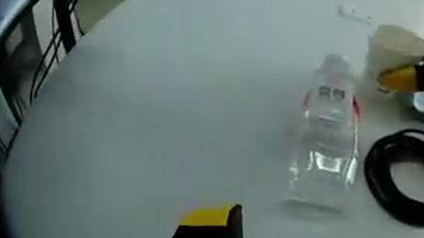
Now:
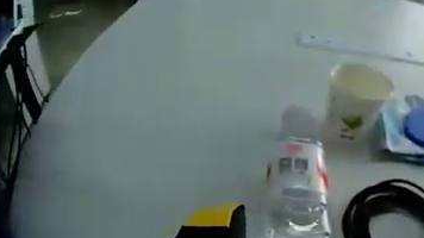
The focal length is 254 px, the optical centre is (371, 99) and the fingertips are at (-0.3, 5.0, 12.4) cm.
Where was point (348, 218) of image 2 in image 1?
[371, 156]
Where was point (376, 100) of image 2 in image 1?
[412, 56]
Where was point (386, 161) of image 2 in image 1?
[411, 119]
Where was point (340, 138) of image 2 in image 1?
[374, 91]
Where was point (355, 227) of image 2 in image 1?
[377, 165]
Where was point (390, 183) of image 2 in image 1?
[413, 135]
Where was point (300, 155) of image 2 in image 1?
[339, 87]
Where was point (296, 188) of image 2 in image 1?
[332, 113]
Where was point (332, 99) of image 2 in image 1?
[371, 55]
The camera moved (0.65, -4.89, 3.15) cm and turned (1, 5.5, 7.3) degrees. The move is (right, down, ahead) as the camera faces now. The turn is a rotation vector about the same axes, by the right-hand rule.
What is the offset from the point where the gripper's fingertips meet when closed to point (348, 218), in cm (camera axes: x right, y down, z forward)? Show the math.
Match in image 1: (371, 156)
Lens distortion: too large to triangulate
Depth ≈ 21.8 cm
Right of the camera ≈ -2.1 cm
Down from the camera ≈ 11.1 cm
Offset = (right, down, depth) − fingertips = (-2.1, 11.1, 21.8) − (-0.3, 5.0, 12.4) = (-1.8, 6.1, 9.4) cm
Between the fingers? no
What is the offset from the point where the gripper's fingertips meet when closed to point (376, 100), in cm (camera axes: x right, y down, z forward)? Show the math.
Match in image 1: (412, 56)
Lens distortion: small
Corrected for the turn = (412, 56) rotated by (-1, -5.5, -7.3) degrees = (382, 58)
Parallax in y = 58 − 100 = -42 px
Pixels from centre = 58 − 99 = -41 px
Depth = (focal length × move down − pixels from centre × move ahead) / parallax = (254 × (-4.89) − (-41) × 3.15) / (-42) = (-1242.06 − (-129.15)) / (-42) = -1112.91 / (-42) = 26.5 cm
Right of the camera = (x − centre x) × depth / focal length = (376 − 371) × 26.5 / 254 = 0.5 cm
Down from the camera = (y − centre y) × depth / focal length = (100 − 99) × 26.5 / 254 = 0.1 cm
Offset = (right, down, depth) − fingertips = (0.5, 0.1, 26.5) − (-0.3, 5.0, 12.4) = (0.8, -4.9, 14.1) cm
Between the fingers? no
